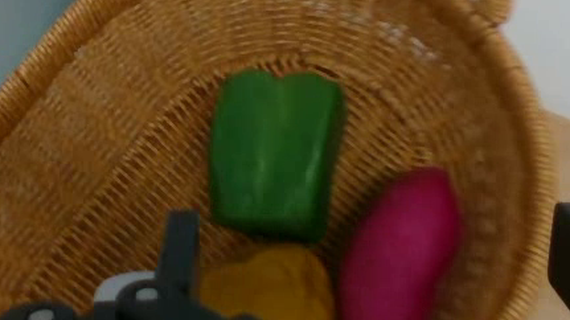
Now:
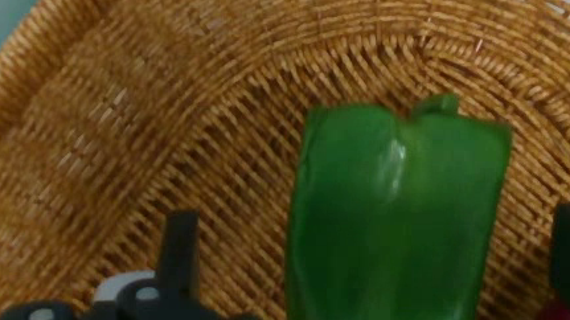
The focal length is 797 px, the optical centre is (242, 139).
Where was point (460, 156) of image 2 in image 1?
[307, 95]
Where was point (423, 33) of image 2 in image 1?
[304, 50]
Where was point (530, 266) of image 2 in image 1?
[371, 190]
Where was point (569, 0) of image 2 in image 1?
[387, 26]
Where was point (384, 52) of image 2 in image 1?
[280, 63]
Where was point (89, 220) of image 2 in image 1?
[85, 173]
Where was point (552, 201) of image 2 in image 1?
[384, 151]
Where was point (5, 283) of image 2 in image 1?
[27, 213]
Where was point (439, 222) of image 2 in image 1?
[295, 132]
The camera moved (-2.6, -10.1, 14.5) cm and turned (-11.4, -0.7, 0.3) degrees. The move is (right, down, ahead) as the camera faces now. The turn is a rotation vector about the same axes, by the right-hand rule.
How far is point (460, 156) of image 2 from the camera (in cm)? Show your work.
Same point in image 1: (307, 95)
Lens distortion: small
With the camera's turn undone = (307, 95) rotated by (11.4, 0.7, -0.3) degrees = (318, -69)
Parallax in y = -69 - 156 = -225 px
Pixels from centre = -69 - 139 = -208 px
Depth = (focal length * move down - pixels from centre * move ahead) / parallax = (797 * (-10.1) - (-208) * 14.5) / (-225) = (-8049.7 - (-3016)) / (-225) = -5033.7 / (-225) = 22.4 cm
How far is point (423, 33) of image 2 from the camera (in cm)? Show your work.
Same point in image 1: (304, 50)
Lens distortion: small
With the camera's turn undone = (304, 50) rotated by (11.4, 0.7, -0.3) degrees = (316, -117)
Parallax in y = -117 - 33 = -150 px
Pixels from centre = -117 - 139 = -256 px
Depth = (focal length * move down - pixels from centre * move ahead) / parallax = (797 * (-10.1) - (-256) * 14.5) / (-150) = (-8049.7 - (-3712)) / (-150) = -4337.7 / (-150) = 28.9 cm
